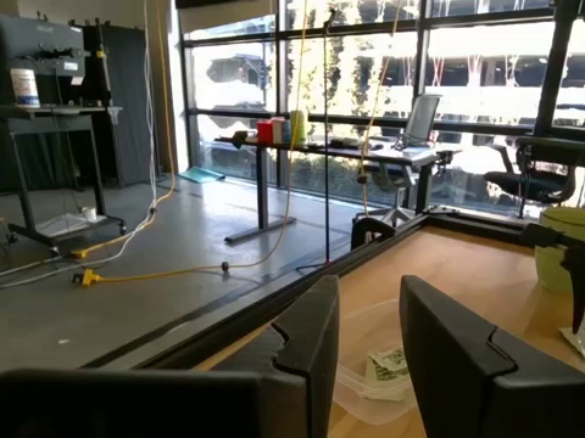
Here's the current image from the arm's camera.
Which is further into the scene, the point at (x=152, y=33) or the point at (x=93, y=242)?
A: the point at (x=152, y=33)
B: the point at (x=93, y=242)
A

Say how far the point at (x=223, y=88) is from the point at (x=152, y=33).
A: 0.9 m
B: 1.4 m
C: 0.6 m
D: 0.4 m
A

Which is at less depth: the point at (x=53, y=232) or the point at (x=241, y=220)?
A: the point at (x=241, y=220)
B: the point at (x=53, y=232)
B

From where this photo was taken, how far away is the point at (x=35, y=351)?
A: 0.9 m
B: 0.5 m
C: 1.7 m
C

